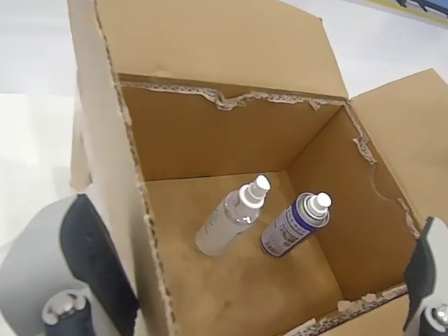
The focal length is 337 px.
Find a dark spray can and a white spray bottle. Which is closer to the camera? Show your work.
Dark spray can: at (294, 224), depth ≈ 37.6 cm
White spray bottle: at (233, 215), depth ≈ 32.2 cm
Depths: 32.2 < 37.6
Closer: white spray bottle
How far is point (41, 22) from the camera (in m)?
1.257
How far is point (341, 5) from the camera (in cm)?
255.8
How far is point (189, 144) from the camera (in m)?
0.371
